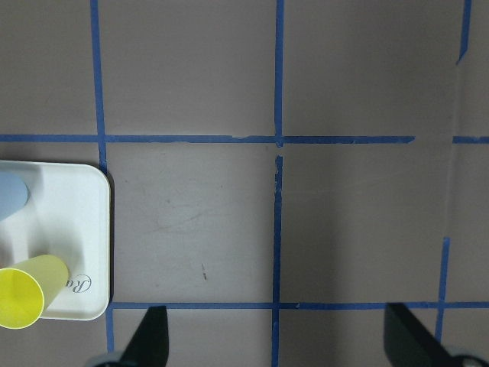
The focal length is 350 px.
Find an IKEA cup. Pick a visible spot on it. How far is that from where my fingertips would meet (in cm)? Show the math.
Where the fingertips would meet: pixel (273, 311), depth ≈ 16.0 cm
IKEA cup: pixel (19, 301), depth ≈ 45.3 cm
Ahead = object depth - fingertip depth = 45.3 - 16.0 = 29.3 cm
Right of the fingertips ≈ -30.6 cm
Down from the fingertips ≈ 9.5 cm
Total distance = √(ahead² + right² + down²) = √(29.3² + (-30.6)² + 9.5²) = 43.4 cm
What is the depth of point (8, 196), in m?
0.438
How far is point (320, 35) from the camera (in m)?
0.458
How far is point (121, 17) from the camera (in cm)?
45.2
